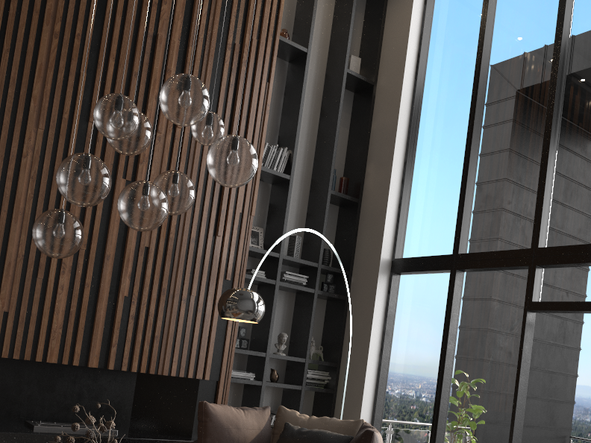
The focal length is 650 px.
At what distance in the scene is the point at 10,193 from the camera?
16.6ft

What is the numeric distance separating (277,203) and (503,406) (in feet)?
9.90

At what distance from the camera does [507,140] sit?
6.37 m

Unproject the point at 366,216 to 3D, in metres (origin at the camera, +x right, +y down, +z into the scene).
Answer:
(0.78, -0.04, 7.30)

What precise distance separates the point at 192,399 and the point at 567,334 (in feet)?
21.5

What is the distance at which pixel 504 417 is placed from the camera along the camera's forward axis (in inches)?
219

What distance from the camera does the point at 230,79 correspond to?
6.37m

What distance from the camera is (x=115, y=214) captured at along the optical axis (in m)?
5.53

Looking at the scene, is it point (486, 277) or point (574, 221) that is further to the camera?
point (486, 277)

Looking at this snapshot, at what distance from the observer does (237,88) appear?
6.41 metres

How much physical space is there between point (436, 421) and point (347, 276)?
76.4 inches

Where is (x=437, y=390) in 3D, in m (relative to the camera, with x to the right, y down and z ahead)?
(1.36, 1.60, 6.09)

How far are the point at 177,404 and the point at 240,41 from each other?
3.47m

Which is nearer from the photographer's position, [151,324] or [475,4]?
[151,324]

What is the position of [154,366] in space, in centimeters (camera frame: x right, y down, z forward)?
(-123, 126, 558)

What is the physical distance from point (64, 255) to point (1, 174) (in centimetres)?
230

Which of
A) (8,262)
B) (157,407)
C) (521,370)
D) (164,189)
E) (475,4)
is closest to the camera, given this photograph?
(164,189)

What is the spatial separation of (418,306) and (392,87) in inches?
96.3

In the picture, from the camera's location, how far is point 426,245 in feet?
22.4

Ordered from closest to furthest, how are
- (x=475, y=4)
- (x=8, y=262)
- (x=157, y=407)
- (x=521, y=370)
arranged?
(x=8, y=262), (x=521, y=370), (x=157, y=407), (x=475, y=4)

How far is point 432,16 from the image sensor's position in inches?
302

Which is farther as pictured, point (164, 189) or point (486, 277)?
point (486, 277)

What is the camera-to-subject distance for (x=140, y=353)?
18.2ft
